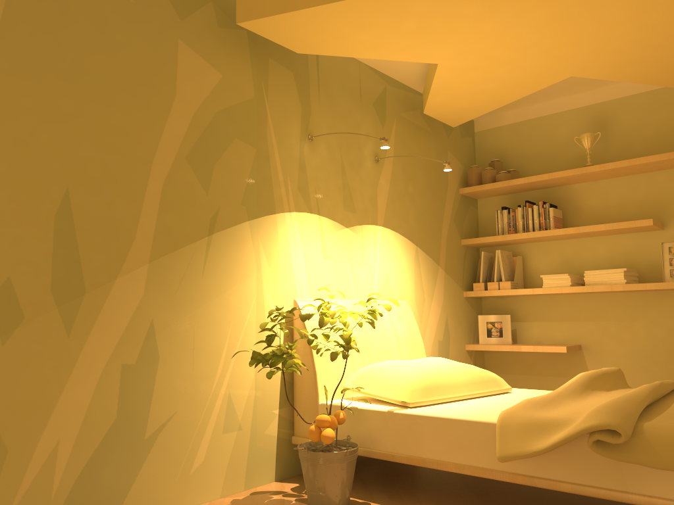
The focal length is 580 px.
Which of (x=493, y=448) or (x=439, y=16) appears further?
(x=439, y=16)

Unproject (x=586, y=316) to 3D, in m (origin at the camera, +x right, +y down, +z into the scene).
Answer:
(1.77, 0.45, 4.14)

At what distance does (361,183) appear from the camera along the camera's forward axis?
3579mm

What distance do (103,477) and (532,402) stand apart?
5.45 ft

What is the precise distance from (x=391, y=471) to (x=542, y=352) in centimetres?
185

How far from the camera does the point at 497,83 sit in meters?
3.44

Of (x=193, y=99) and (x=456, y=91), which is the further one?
(x=456, y=91)

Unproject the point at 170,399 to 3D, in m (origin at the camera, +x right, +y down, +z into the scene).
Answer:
(-0.70, 0.62, 2.44)

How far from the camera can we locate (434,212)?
422cm

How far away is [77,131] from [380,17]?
1407 millimetres

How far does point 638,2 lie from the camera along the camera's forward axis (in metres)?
2.57

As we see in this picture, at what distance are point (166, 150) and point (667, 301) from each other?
3.26 meters

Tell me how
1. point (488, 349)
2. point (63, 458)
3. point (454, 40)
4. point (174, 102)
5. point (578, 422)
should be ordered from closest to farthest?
1. point (578, 422)
2. point (63, 458)
3. point (174, 102)
4. point (454, 40)
5. point (488, 349)

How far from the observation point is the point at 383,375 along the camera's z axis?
2833mm

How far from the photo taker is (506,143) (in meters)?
4.63

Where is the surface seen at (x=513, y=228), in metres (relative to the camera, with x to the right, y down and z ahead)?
(1.30, -0.18, 4.30)

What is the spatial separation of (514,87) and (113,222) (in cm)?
246

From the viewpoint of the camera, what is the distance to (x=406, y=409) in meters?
2.55

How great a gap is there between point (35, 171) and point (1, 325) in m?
0.56

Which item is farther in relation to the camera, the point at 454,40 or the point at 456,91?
the point at 456,91

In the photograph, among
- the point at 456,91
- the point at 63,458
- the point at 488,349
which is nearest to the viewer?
the point at 63,458

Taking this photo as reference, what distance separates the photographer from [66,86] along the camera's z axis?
2218mm

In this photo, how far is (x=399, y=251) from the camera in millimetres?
3839
